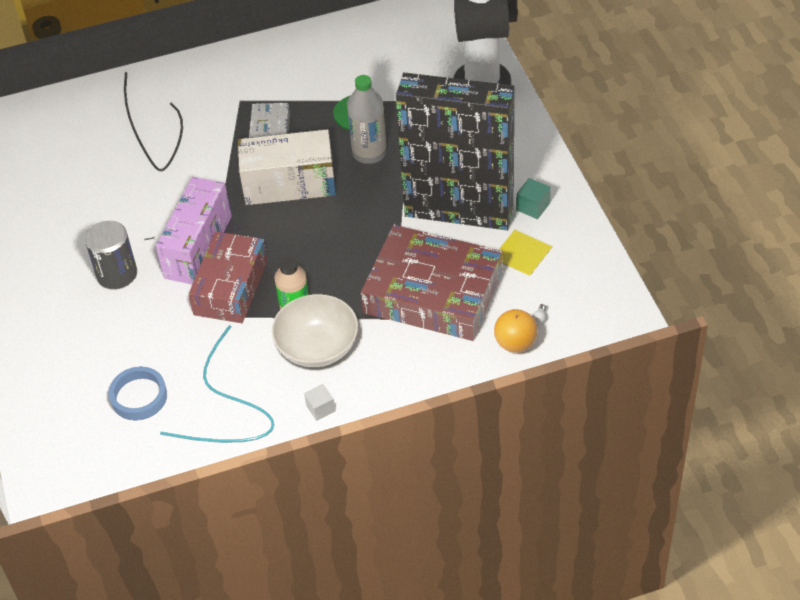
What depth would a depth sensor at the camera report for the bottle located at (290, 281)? 2.65 m, roughly.
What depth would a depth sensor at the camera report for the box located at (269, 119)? 2.98 m or so.
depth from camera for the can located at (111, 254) Somewhere near 2.70 m.
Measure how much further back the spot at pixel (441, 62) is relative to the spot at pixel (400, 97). Estimated 0.49 m.
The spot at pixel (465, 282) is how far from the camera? Somewhere near 2.67 m.
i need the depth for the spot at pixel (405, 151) I'd estimate 2.71 m.
